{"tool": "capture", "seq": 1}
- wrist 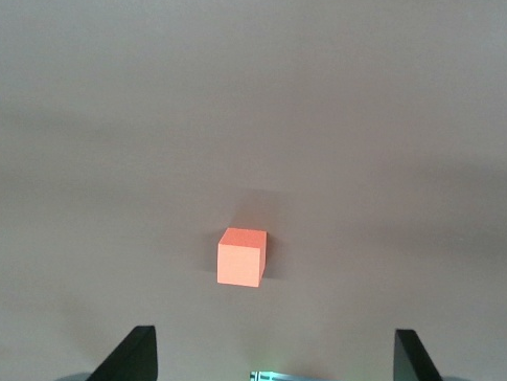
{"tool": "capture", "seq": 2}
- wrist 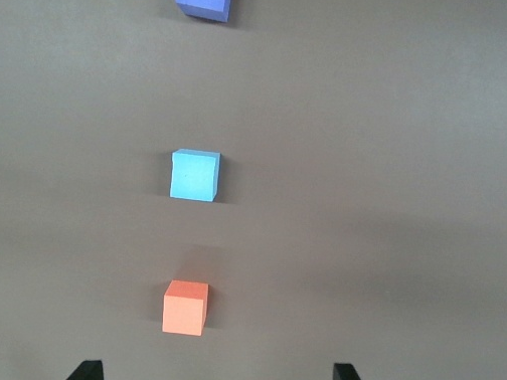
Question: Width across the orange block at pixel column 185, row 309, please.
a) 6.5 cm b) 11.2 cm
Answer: a)

